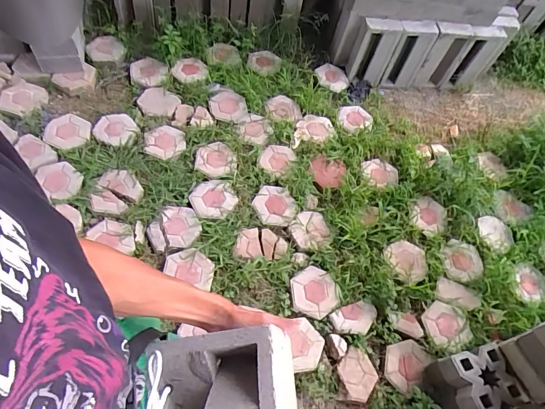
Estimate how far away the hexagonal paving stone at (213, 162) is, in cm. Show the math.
Edge pixels: (194, 160), (237, 160)
Physical size ≈ 20.2 cm
Apparent size = 237 − 194 = 43 px
Focal length ≈ 380 px
Distance = focal length × physical size / apparent size = 380 × 20.2 / 43 = 178.5 cm
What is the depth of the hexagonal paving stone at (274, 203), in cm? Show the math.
Edge pixels: (251, 205), (296, 205)
Physical size ≈ 20.6 cm
Apparent size = 296 − 251 = 45 px
Distance = focal length × physical size / apparent size = 380 × 20.6 / 45 = 174.0 cm
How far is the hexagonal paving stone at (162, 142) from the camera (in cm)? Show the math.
Edge pixels: (143, 142), (186, 142)
Physical size ≈ 20.4 cm
Apparent size = 186 − 143 = 43 px
Distance = focal length × physical size / apparent size = 380 × 20.4 / 43 = 180.3 cm
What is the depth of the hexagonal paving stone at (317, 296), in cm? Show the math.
Edge pixels: (314, 266), (314, 319)
Physical size ≈ 21.7 cm
Apparent size = 319 − 266 = 53 px
Distance = focal length × physical size / apparent size = 380 × 21.7 / 53 = 155.6 cm
